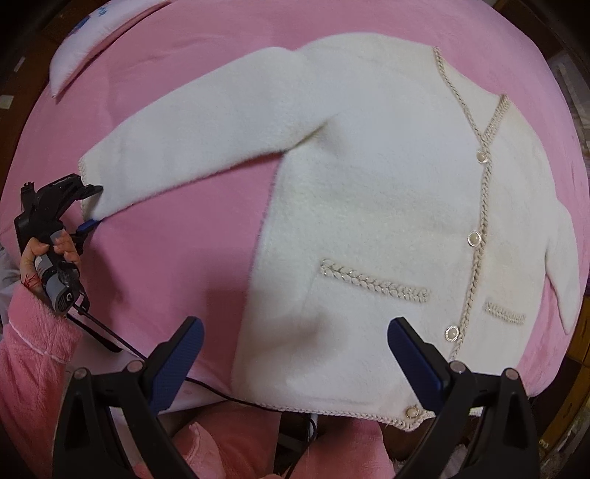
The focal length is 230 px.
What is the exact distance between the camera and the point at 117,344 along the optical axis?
0.843 ft

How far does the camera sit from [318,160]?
0.237 metres

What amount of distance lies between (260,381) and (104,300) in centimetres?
27.2

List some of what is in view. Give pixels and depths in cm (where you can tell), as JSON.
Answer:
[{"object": "black cable", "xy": [207, 387]}, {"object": "pink blanket", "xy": [177, 258], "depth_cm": 25.6}, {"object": "white fuzzy cardigan", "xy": [369, 191], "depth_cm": 23.8}]

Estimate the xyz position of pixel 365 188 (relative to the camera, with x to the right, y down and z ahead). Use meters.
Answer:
(0.077, -0.073, 0.238)

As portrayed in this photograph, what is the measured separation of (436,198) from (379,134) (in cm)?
10.4

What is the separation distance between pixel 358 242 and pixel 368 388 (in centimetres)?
19.5

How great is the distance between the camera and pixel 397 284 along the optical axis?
0.245 metres

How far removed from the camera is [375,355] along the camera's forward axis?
9.87 inches

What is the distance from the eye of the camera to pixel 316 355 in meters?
0.252

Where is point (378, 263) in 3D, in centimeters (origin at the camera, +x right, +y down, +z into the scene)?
(9.2, 1.0, 24.4)

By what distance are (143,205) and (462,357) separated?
1.667 ft

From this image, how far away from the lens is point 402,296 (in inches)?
9.61

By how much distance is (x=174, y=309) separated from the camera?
0.258 meters

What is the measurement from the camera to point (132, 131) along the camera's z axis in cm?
24.3
